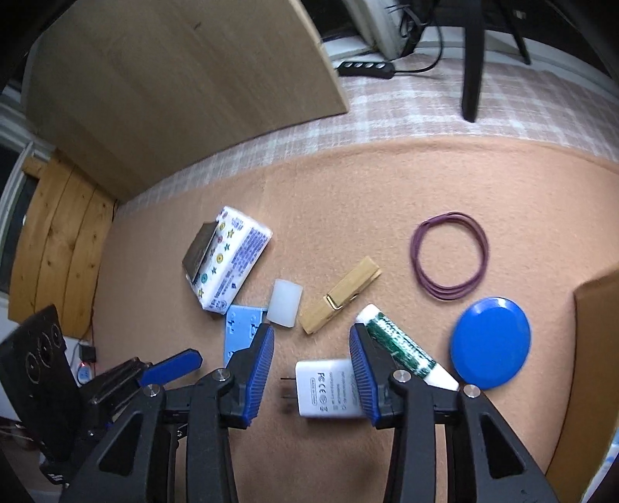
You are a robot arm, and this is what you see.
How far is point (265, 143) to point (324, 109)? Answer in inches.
3.0 in.
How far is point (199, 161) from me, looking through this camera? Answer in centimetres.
29.8 cm.
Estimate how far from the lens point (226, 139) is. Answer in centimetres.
25.2 cm.
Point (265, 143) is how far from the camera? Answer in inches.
9.2 in.
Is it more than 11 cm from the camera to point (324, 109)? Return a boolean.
True
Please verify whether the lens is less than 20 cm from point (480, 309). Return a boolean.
True
